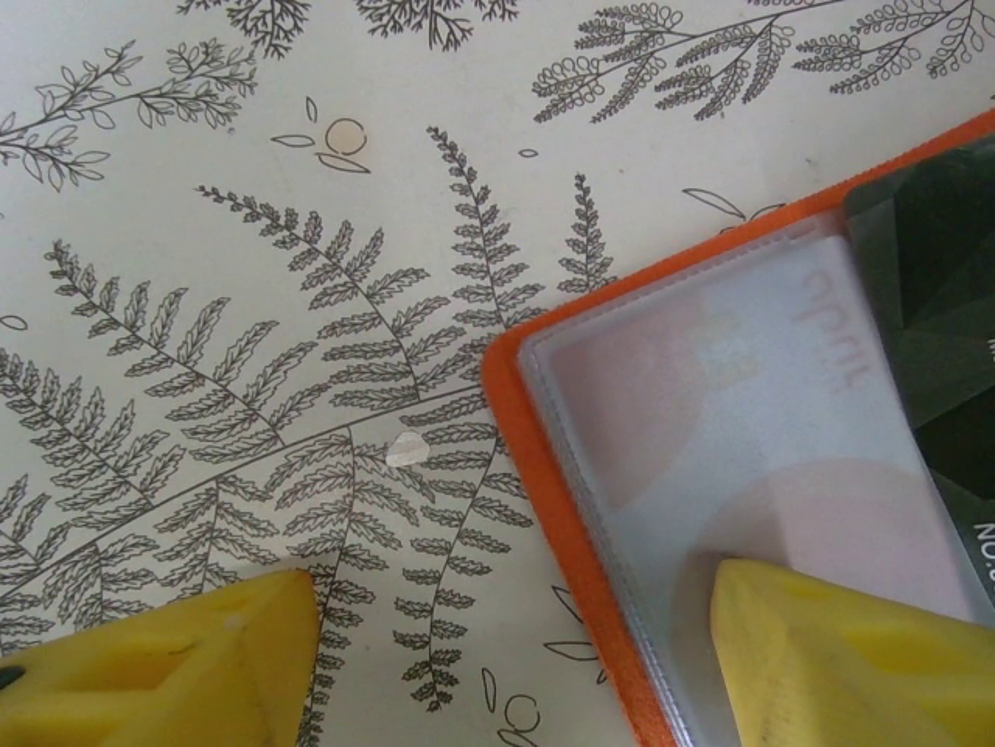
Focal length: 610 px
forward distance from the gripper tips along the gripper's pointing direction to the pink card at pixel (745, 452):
0.013 m
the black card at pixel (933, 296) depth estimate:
0.096 m
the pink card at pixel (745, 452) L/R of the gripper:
right
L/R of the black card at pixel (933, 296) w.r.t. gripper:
right
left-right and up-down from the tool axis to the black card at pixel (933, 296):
0.067 m to the right, then 0.041 m up
